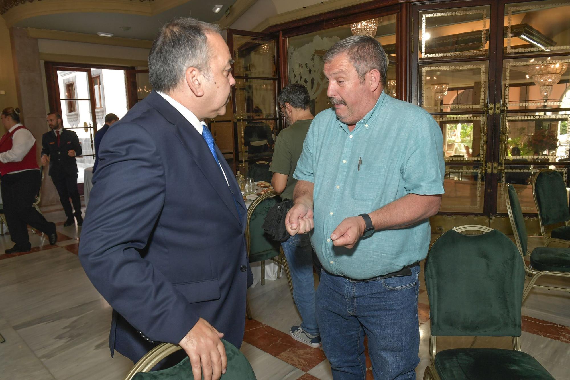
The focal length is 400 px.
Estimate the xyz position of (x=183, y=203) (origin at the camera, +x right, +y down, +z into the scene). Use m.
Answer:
(-0.27, 0.04, 1.07)

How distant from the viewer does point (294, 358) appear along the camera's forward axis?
97.7 inches

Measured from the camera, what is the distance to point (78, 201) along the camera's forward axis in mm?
6188

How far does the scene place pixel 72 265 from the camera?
14.3ft

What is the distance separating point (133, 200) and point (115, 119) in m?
5.80

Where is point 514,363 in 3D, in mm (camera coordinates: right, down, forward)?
(854, 646, 1505)

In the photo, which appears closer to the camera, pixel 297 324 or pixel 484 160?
pixel 297 324

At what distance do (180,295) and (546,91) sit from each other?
5.14 m

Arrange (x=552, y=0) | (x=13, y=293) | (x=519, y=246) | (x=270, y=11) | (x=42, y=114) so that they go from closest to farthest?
(x=519, y=246) → (x=13, y=293) → (x=552, y=0) → (x=270, y=11) → (x=42, y=114)

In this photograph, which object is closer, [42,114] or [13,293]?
[13,293]

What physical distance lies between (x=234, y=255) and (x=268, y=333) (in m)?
1.77

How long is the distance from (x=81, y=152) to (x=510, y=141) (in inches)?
233

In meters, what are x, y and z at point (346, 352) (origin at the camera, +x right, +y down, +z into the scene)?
(0.25, 0.66, 1.63)

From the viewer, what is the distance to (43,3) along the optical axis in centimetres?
668

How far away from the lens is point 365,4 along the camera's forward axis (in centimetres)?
476

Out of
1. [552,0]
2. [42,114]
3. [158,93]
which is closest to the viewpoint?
[158,93]

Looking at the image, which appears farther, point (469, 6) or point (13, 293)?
point (469, 6)

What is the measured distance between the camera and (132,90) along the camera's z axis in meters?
8.74

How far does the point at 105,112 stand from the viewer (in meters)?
11.6

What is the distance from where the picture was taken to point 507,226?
4.92 metres

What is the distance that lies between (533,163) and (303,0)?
3.54 m

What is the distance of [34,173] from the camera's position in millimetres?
4785

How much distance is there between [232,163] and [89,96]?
10.7 feet
